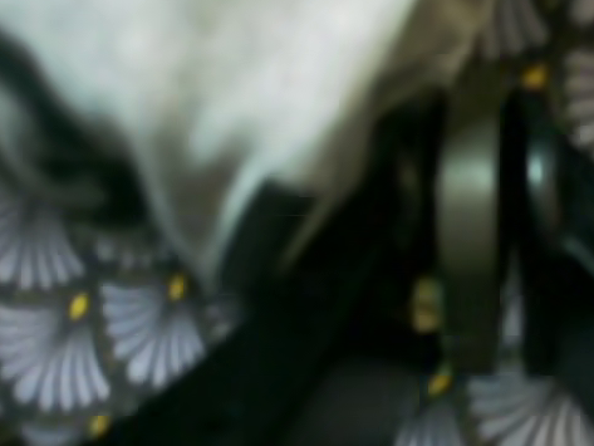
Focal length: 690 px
**Distance of pixel (x=10, y=322) from the lens, in inches? Use a full sentence.**
The z-distance from the camera to pixel (x=10, y=322) is 7.2 in.

**Give me the range from the camera to pixel (x=173, y=273). Report lengths in inches. Use a full sentence.**
Looking through the camera, pixel (x=173, y=273) is about 6.3 in away.

**Determine whether pixel (x=108, y=416) is located at a distance greater than 10 in from the camera.**
Nope.

